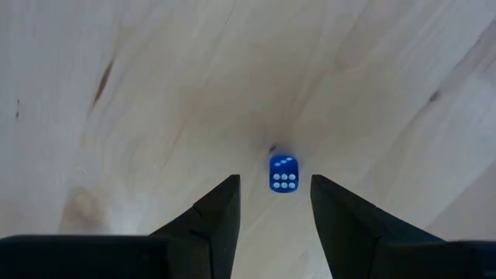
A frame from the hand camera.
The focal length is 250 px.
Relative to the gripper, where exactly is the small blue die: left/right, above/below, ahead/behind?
right by 0.6 cm, up by 0.1 cm and forward by 1.4 cm
